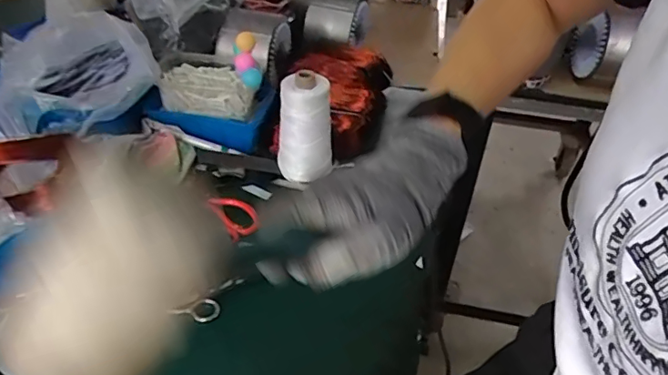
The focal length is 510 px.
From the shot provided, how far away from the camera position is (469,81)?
35.4 cm

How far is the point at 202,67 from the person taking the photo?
2.845 ft

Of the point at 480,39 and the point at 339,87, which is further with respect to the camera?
the point at 339,87

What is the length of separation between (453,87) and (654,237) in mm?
175

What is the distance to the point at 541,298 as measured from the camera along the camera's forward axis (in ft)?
5.238

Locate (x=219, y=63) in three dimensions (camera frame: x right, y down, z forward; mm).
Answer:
(-201, -218, 893)

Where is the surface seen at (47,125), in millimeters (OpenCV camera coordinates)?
(-384, -84, 682)

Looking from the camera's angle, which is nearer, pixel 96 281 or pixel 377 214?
pixel 96 281

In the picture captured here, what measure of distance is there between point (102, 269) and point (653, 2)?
0.261 m

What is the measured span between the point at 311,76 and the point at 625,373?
0.581m

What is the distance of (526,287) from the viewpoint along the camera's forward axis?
163.5 centimetres

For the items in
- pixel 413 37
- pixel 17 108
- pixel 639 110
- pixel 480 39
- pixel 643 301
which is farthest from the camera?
pixel 413 37

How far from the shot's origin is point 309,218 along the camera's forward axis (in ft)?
0.899

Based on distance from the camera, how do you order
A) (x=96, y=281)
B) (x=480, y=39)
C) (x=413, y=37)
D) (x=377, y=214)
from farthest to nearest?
(x=413, y=37) → (x=480, y=39) → (x=377, y=214) → (x=96, y=281)

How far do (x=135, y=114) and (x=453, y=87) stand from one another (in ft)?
1.889

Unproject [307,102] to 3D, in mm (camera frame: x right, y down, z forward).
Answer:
(-38, -119, 713)

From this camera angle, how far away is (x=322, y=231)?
0.275 metres

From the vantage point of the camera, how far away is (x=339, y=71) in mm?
995

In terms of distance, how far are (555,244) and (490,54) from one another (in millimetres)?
1488

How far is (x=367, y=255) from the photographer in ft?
0.925

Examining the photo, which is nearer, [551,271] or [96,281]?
[96,281]

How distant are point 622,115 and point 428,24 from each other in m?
1.430

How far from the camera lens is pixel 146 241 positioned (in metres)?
0.142
